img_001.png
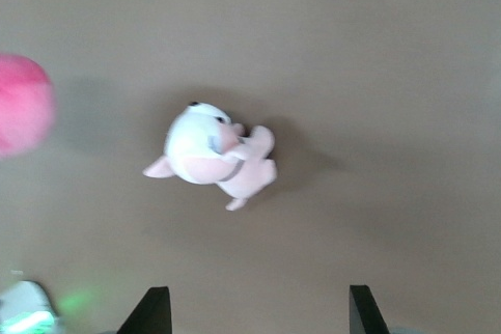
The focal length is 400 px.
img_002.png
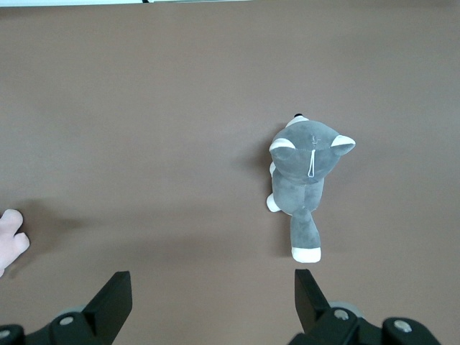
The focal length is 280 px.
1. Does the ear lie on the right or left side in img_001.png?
Left.
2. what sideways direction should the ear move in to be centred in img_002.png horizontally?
Left.
